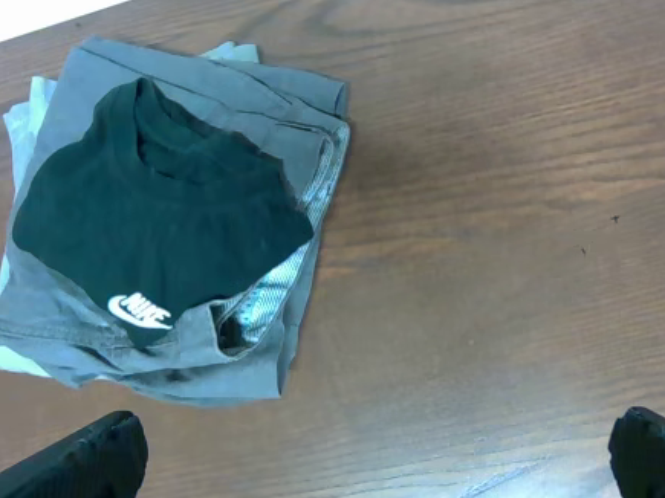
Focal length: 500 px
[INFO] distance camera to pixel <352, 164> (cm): 44.7
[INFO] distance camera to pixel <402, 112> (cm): 44.9
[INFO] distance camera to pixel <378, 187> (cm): 43.6
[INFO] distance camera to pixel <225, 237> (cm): 34.7
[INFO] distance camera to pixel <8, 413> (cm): 46.0
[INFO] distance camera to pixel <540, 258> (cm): 38.8
